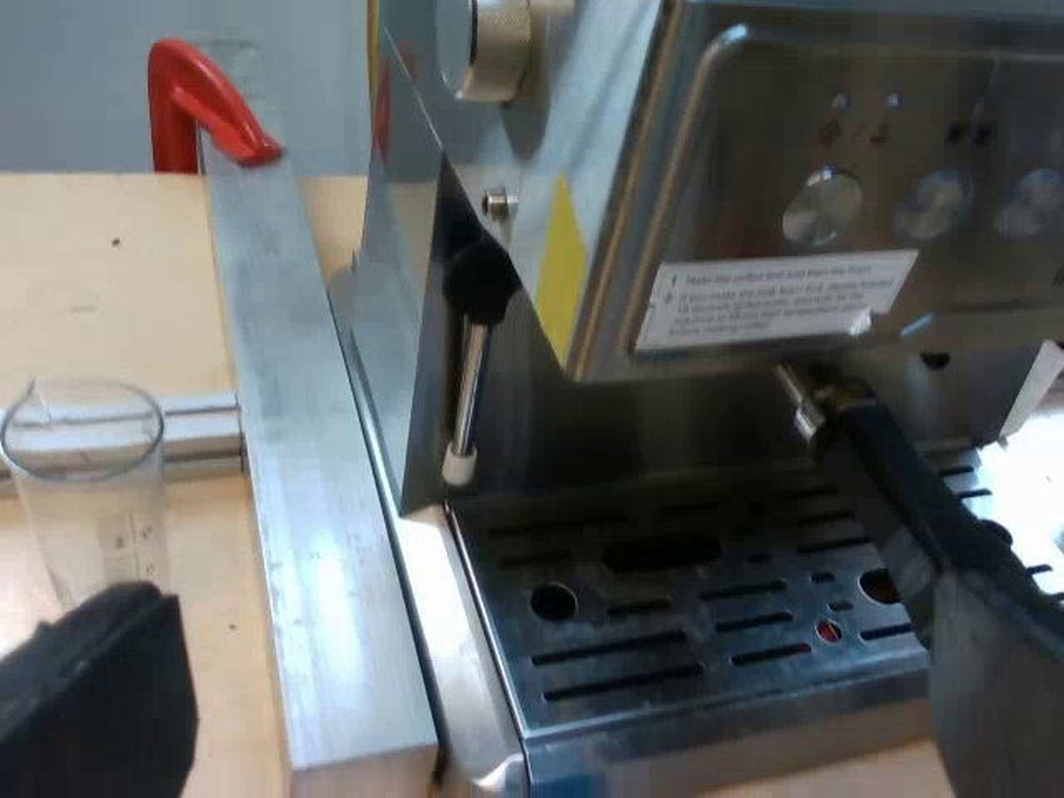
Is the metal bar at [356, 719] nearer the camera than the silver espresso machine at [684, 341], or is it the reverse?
silver espresso machine
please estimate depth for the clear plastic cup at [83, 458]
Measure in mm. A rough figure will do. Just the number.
377
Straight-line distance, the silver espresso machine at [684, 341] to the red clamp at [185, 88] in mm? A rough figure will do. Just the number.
524
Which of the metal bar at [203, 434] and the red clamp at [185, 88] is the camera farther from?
red clamp
